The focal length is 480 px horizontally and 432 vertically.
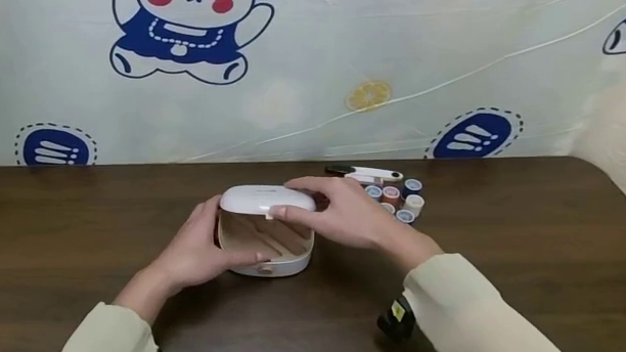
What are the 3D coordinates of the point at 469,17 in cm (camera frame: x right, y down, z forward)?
(18.7, -21.3, 61.0)

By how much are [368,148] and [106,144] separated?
40.7 cm

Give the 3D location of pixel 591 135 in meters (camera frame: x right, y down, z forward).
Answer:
(0.419, -0.072, 0.821)

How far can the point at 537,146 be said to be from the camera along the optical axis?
2.728 feet

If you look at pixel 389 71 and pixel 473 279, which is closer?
pixel 473 279

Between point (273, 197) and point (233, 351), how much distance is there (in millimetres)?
194

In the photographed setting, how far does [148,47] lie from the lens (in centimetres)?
56.3

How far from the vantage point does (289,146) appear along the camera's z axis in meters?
0.753

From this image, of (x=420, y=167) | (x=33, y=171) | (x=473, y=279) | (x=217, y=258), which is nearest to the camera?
(x=473, y=279)

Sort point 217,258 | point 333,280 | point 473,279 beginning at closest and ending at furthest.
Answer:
point 473,279, point 217,258, point 333,280

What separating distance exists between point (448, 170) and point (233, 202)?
16.34 inches

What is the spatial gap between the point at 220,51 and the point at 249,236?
260 mm

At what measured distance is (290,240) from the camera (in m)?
0.603

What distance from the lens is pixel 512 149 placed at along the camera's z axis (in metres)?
0.830

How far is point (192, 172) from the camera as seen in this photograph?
767 millimetres

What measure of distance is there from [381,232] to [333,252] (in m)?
0.140

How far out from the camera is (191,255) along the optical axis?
0.504 meters

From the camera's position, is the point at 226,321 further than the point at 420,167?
No

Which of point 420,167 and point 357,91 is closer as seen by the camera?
point 357,91

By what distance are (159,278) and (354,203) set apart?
223 millimetres

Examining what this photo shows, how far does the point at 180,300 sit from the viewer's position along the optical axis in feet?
1.846

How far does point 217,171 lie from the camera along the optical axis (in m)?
0.785

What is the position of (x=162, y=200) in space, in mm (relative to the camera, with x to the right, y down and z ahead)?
(-225, 43, 703)
